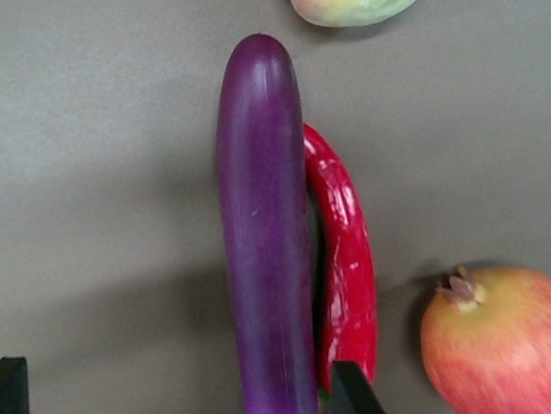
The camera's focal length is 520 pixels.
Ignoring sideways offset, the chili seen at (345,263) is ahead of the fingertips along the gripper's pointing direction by 8.7 cm.
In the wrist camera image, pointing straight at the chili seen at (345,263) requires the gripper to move up.
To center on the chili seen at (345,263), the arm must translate right.
